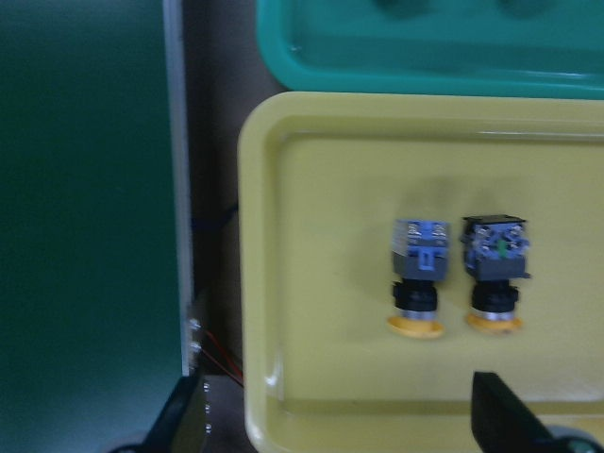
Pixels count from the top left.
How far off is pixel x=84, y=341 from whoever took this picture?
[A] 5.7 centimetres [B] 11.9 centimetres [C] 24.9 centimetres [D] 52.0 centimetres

C

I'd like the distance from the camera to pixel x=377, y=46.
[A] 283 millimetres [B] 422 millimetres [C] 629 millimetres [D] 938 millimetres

A

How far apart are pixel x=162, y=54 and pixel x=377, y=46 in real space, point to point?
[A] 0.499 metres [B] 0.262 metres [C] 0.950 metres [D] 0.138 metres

D

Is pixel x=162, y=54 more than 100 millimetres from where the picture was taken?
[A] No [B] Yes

B

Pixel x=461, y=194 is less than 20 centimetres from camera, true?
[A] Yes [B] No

B

